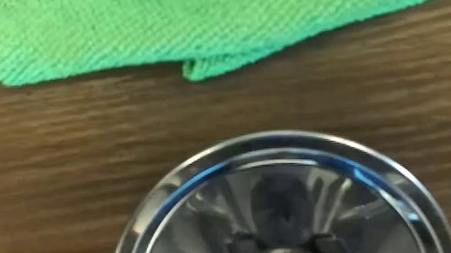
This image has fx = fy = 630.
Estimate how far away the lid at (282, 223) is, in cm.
18.3
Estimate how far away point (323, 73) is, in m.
0.201
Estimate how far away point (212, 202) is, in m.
0.185
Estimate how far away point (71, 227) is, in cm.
22.7
